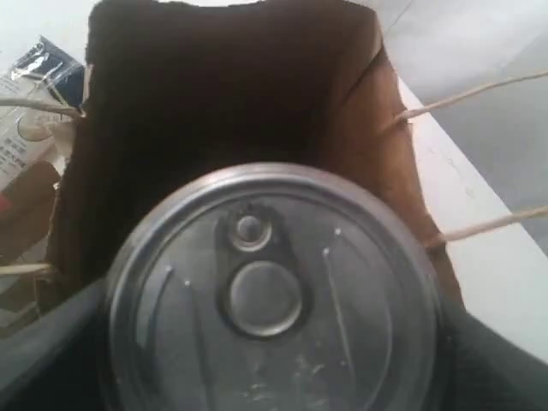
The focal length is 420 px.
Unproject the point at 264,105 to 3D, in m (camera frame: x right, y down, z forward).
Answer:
(-0.006, -0.060, 0.313)

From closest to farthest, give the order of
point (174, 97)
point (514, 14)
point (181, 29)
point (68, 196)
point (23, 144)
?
1. point (68, 196)
2. point (181, 29)
3. point (174, 97)
4. point (23, 144)
5. point (514, 14)

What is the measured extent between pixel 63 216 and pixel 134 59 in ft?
0.334

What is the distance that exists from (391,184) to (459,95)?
42.6 centimetres

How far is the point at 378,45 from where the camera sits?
0.783 ft

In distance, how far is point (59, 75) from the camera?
1.431 ft

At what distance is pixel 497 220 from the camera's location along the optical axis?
52.5 centimetres

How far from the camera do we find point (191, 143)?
334mm

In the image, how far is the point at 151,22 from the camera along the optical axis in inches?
8.45

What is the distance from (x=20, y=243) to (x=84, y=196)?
0.432 ft

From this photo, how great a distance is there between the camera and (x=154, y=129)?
0.290 metres

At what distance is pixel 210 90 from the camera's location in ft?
0.922

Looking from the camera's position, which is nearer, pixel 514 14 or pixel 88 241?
pixel 88 241

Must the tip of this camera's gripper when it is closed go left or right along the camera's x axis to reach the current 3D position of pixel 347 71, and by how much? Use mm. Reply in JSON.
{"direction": "right", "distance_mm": 47}

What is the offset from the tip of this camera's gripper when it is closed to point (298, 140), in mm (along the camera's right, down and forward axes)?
(22, -70, 232)

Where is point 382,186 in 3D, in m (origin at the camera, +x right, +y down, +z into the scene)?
(0.065, 0.000, 0.249)

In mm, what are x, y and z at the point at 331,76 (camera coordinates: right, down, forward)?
(39, -72, 278)

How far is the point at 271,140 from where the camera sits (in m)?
0.359

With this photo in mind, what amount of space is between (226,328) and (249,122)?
0.266m

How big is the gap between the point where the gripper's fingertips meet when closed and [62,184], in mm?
95

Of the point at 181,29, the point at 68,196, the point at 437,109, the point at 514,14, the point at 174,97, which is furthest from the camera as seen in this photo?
the point at 437,109

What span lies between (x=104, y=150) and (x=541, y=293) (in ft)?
1.714

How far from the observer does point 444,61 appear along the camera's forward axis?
596 millimetres

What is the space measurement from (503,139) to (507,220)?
12.8cm

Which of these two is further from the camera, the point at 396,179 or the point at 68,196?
the point at 396,179

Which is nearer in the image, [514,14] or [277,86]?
[277,86]

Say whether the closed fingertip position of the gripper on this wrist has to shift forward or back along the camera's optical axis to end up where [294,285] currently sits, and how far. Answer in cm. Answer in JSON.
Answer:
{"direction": "back", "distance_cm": 4.1}
